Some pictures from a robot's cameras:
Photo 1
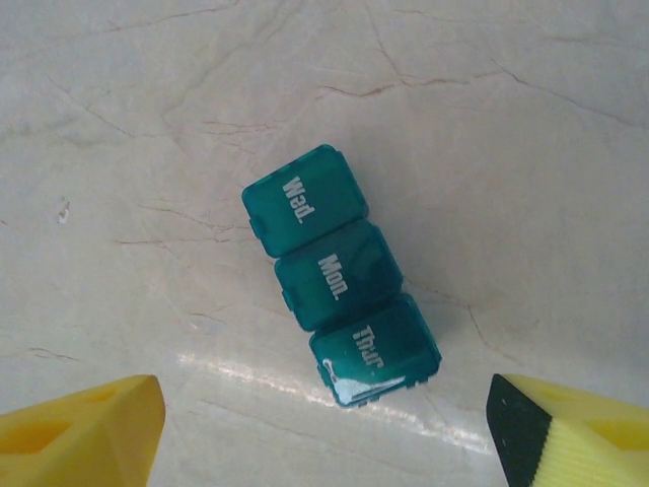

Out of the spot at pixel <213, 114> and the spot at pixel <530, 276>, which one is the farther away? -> Looks like the spot at pixel <213, 114>.
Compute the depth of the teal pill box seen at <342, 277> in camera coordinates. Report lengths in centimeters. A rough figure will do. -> 14 cm from the camera.
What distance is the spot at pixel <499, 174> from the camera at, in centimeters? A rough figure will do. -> About 14 cm from the camera.
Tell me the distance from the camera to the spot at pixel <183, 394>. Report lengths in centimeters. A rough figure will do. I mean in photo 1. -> It's about 18 cm away.
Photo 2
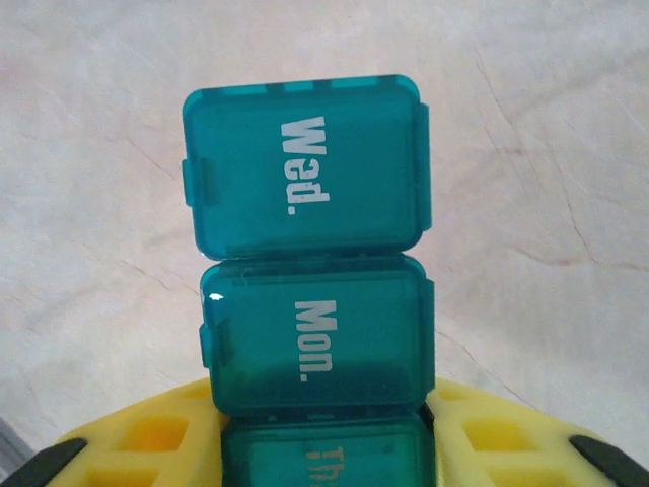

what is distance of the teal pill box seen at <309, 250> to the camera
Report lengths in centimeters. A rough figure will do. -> I'd say 7 cm.
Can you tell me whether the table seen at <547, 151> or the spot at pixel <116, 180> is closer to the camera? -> Should be the table seen at <547, 151>.
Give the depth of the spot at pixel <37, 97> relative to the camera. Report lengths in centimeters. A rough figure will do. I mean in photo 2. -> The depth is 35 cm.
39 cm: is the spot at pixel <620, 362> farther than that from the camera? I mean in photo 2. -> no
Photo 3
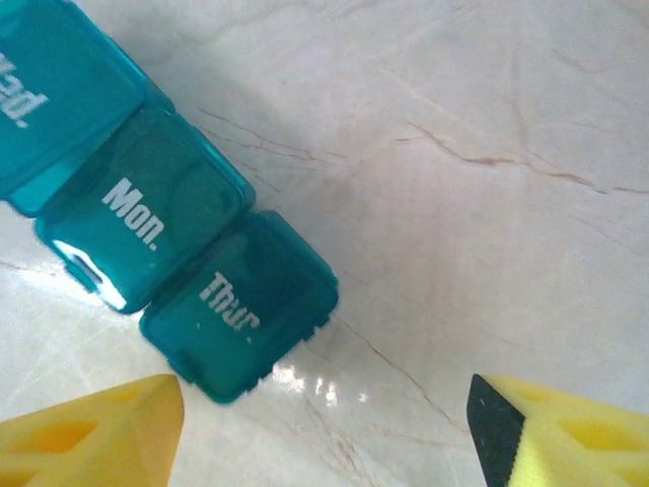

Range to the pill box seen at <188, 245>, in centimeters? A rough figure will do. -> Estimated at 8 cm.
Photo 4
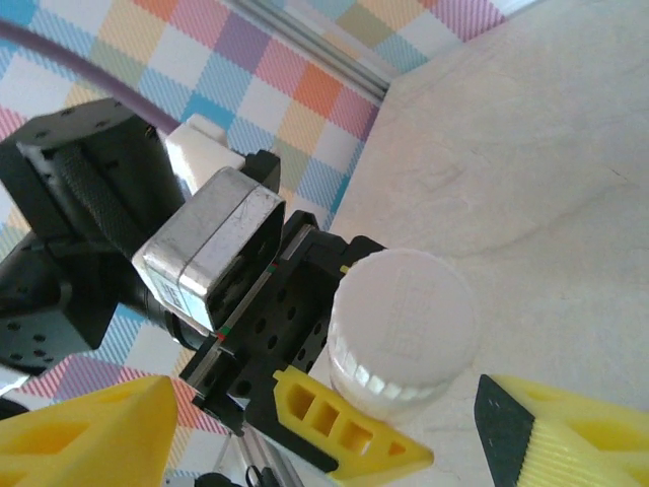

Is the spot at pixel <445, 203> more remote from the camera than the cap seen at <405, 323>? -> yes
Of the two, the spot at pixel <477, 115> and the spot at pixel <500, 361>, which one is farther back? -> That's the spot at pixel <477, 115>.
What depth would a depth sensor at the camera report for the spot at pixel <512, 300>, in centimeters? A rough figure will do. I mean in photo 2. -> 18 cm, roughly.
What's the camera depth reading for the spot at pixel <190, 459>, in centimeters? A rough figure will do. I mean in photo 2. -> That's 6 cm.
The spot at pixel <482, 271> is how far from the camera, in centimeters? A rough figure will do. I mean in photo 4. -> 42 cm or so.
